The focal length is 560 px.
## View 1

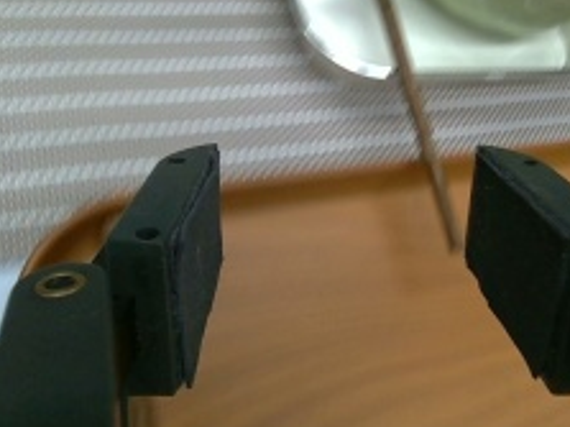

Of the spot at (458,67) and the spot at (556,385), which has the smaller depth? the spot at (556,385)
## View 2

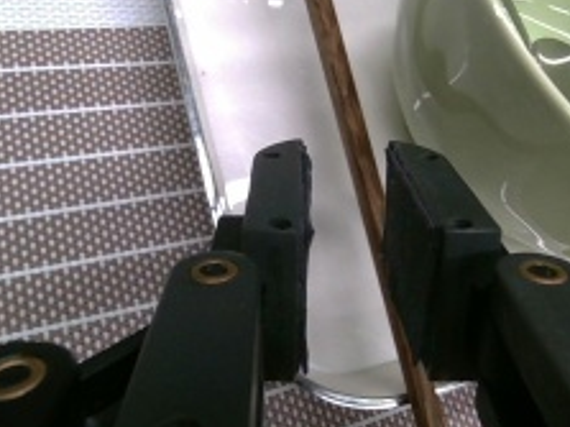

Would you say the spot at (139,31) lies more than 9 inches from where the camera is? nope
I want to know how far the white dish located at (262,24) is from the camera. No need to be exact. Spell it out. six inches
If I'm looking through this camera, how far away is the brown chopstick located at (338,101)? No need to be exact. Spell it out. five inches
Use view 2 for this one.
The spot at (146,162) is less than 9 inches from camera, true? yep
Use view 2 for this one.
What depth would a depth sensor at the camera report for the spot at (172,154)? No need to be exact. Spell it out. six inches
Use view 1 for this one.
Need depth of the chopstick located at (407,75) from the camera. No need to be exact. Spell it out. eight inches
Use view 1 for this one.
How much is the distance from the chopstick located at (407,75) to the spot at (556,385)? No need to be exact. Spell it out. five inches
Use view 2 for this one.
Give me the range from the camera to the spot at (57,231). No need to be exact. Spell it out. five inches
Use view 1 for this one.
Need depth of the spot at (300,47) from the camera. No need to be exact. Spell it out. eight inches
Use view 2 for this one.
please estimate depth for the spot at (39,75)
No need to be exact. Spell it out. five inches
